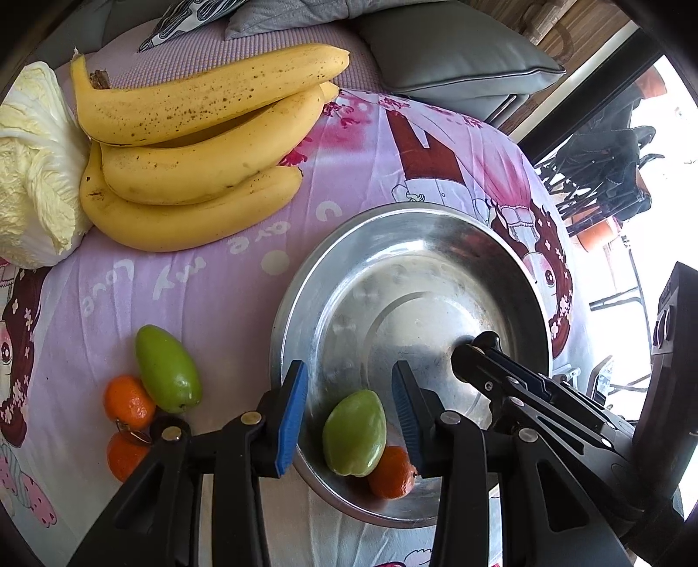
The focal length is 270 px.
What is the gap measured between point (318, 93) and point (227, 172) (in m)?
0.09

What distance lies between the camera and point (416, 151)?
0.821 feet

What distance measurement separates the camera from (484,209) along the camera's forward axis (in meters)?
0.26

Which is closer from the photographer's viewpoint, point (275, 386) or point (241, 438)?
point (241, 438)

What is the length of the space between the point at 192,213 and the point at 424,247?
17.6 cm

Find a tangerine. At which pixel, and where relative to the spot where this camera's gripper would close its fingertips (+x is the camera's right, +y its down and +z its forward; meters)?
(390, 473), offset (0.027, 0.072, 0.008)

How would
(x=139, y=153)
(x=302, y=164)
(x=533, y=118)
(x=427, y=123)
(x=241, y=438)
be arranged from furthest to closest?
(x=533, y=118) > (x=427, y=123) > (x=302, y=164) > (x=139, y=153) > (x=241, y=438)

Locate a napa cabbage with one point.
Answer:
(34,175)

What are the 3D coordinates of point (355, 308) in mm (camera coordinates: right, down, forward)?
(6, 6, 186)

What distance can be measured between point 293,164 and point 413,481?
26.0 cm

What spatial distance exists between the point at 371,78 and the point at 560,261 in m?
0.37

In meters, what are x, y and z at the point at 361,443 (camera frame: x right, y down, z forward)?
(0.008, 0.080, 0.134)

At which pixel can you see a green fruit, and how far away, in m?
[355, 434], 0.136 m

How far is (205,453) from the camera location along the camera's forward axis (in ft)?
0.20

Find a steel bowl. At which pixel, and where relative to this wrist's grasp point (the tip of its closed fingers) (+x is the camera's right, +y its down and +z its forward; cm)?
(436, 213), offset (6.7, -10.0, 5.6)

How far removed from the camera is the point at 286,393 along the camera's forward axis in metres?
0.09

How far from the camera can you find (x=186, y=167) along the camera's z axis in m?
0.12

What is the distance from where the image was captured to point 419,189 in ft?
0.77

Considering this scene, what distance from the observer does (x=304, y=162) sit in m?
0.21

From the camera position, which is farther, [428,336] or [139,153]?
[428,336]

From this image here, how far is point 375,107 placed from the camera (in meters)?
0.26
